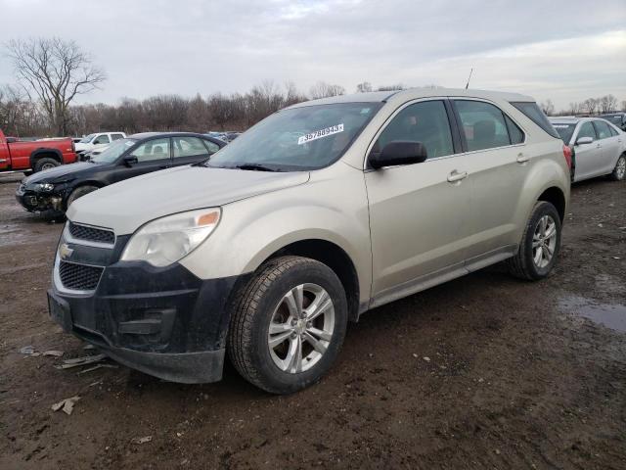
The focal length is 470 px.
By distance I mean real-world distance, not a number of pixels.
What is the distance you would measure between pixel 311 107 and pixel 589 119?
30.3 feet

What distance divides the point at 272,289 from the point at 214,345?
412 mm

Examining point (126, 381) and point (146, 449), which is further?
point (126, 381)

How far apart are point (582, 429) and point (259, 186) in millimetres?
2135

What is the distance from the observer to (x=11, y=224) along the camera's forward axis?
8.80m

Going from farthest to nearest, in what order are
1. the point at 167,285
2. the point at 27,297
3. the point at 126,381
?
the point at 27,297
the point at 126,381
the point at 167,285

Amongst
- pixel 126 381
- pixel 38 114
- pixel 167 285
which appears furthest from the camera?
pixel 38 114

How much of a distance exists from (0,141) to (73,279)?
16053 mm

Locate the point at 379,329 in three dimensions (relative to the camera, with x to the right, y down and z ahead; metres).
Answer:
(0.52, 0.74, 3.65)

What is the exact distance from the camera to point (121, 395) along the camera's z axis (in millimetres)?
2816

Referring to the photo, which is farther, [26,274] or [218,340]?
[26,274]

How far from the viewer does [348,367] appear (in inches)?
121

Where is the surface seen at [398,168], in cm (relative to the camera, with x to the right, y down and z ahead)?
(59, -45, 320)

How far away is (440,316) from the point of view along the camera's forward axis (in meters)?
3.86

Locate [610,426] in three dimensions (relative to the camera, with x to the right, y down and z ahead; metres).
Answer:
(1.53, 0.98, 2.41)

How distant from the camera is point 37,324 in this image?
389cm

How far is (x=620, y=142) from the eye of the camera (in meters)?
11.2

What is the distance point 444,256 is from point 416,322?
1.99ft

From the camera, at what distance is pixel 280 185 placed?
2.74m

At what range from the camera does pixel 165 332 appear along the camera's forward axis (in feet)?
7.76

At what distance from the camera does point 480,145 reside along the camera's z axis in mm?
3895

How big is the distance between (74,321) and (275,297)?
1105 millimetres

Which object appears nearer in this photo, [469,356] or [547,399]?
[547,399]
